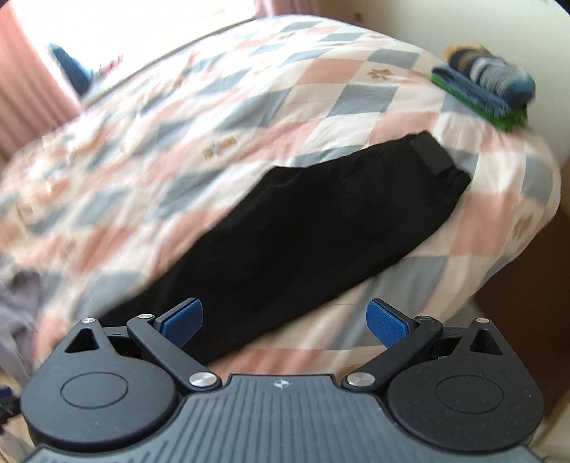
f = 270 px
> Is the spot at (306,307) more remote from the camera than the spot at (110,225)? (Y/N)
N
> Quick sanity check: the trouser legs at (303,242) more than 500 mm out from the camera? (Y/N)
N
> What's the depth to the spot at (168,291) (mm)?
403 mm
